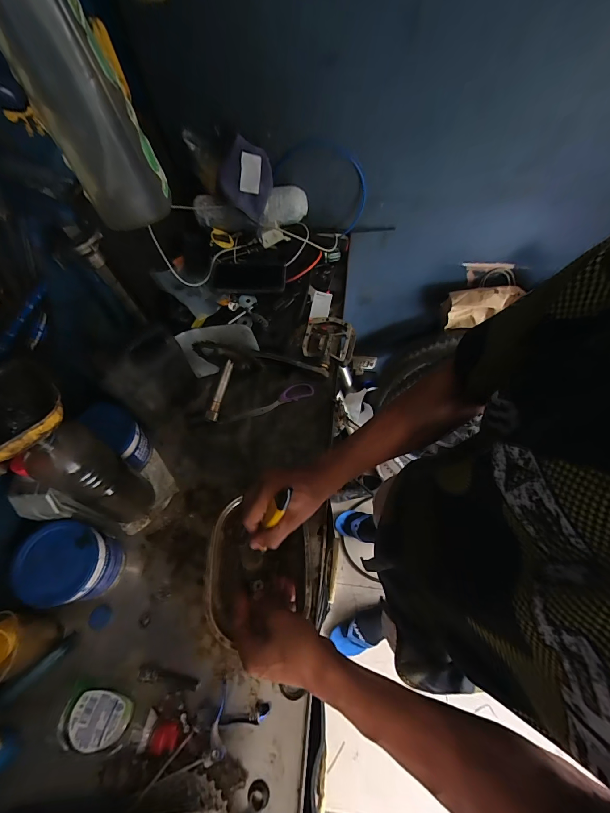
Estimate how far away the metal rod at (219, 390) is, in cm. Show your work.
Edges: (229, 359), (210, 421)
Actual size parallel to the image plane ~ 11.9 cm
Size in pixels = sqrt((229 - 210)**2 + (421 - 359)**2) = 65 px
Focal length ~ 340 px
Depth = focal length * actual size / size in pixels = 340 * 11.9 / 65 = 62.2 cm
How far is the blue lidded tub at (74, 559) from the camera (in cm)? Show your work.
Edges: (10, 565), (124, 565)
Actual size parallel to the image plane ~ 16.5 cm
Size in pixels = 124 - 10 = 114 px
Depth = focal length * actual size / size in pixels = 340 * 16.5 / 114 = 49.2 cm
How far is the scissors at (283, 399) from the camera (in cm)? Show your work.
Edges: (219, 423), (312, 386)
Actual size parallel to the image plane ~ 19.6 cm
Size in pixels = sqrt((312 - 219)**2 + (423 - 386)**2) = 100 px
Depth = focal length * actual size / size in pixels = 340 * 19.6 / 100 = 66.6 cm
